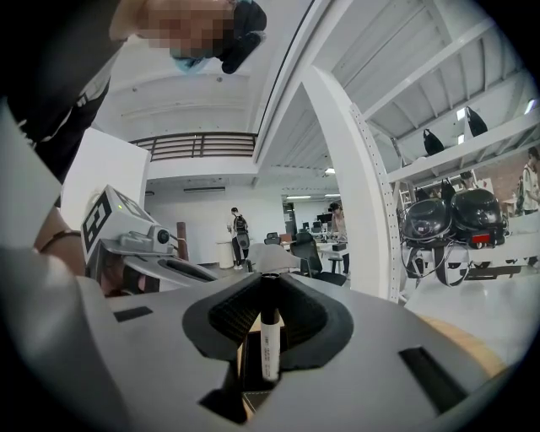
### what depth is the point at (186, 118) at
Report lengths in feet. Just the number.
14.3

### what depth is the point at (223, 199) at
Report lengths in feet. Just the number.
13.2

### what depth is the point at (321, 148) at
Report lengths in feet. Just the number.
8.6

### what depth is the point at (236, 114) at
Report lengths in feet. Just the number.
15.6

